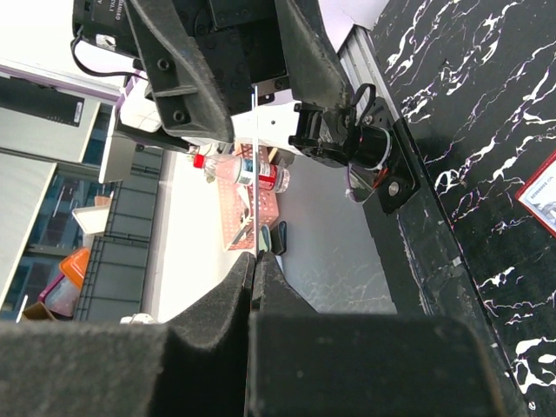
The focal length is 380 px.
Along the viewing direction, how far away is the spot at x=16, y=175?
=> 271.5 centimetres
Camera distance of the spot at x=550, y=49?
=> 36.0 centimetres
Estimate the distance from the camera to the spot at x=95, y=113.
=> 314.4 centimetres
